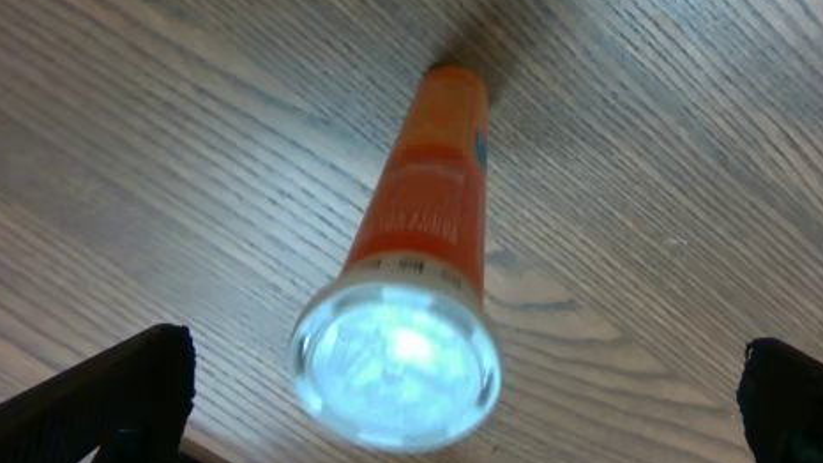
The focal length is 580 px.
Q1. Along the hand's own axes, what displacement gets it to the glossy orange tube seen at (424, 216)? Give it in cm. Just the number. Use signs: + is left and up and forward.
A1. (+0.7, +1.5, +2.1)

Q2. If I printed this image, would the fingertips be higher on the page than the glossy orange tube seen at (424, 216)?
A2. no

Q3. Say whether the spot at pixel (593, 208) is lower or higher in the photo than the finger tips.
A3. higher

